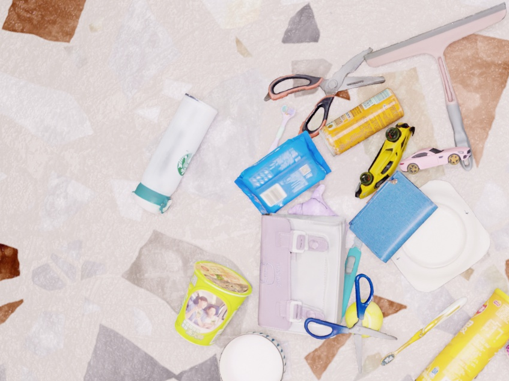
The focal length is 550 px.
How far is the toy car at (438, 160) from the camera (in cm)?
93.5
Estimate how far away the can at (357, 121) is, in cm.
96.8
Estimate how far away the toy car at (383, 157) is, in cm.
95.3
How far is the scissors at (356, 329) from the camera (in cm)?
90.2
